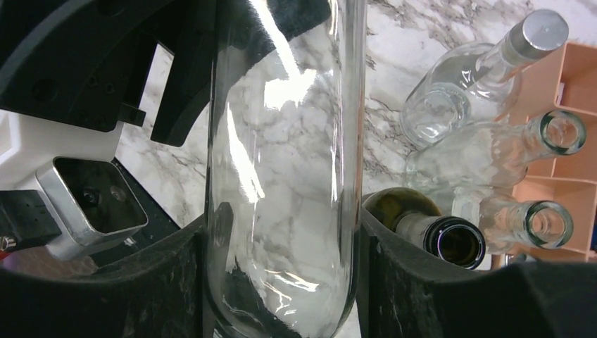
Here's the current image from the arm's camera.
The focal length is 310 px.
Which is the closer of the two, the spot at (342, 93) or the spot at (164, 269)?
spot at (164, 269)
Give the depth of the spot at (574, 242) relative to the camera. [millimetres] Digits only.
352
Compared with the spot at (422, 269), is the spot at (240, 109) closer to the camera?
no
